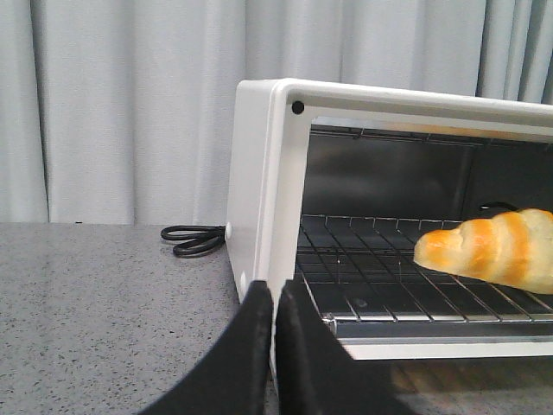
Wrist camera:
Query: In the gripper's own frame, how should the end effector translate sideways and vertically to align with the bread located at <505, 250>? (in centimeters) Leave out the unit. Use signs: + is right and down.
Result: [+15.8, +6.9]
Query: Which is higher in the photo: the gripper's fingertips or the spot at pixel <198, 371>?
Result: the gripper's fingertips
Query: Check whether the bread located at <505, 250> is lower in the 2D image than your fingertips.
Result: no
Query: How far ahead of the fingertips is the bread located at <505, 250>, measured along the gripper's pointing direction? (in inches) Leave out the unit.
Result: 6.3
